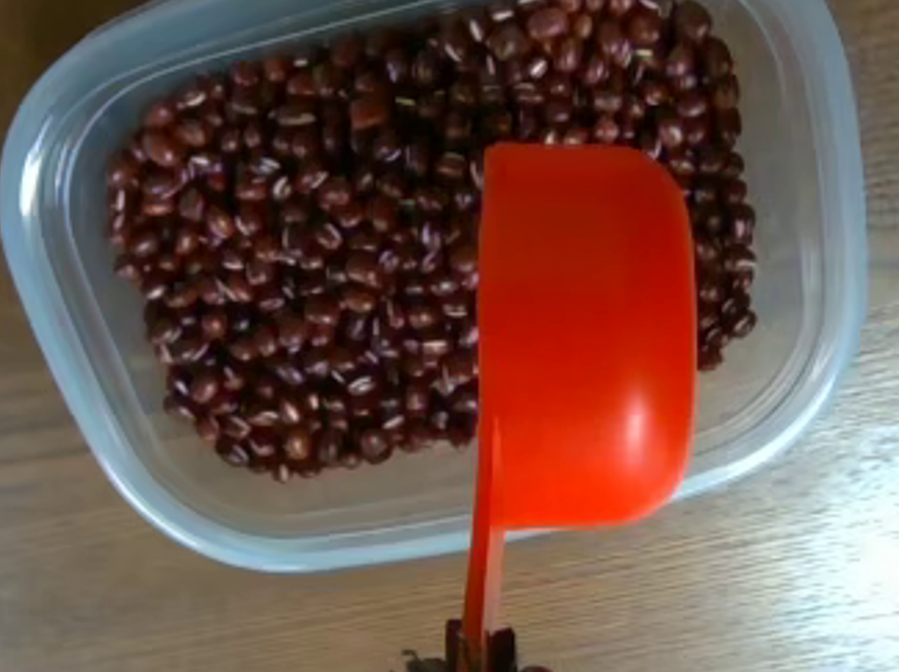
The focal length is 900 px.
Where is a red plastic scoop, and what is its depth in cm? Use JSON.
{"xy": [590, 288], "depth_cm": 10.8}
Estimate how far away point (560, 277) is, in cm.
10.8
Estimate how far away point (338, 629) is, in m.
0.294
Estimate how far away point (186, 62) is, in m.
0.165
